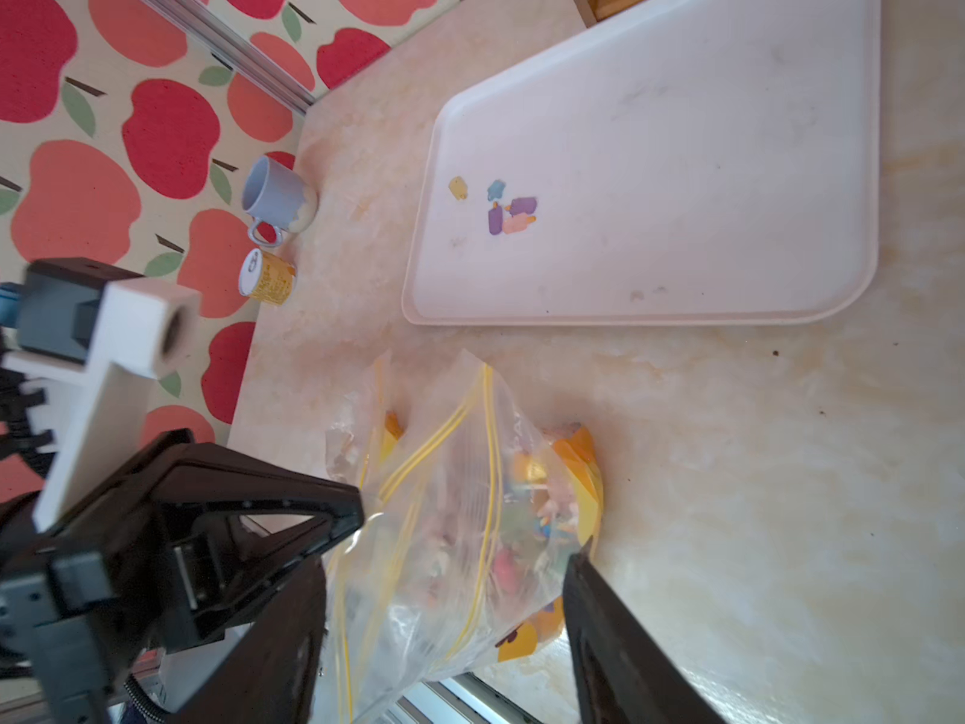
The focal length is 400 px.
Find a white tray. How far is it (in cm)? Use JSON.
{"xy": [687, 131], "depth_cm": 31.0}
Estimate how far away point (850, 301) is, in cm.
22.7
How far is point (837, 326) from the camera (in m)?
0.233
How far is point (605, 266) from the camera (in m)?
0.329
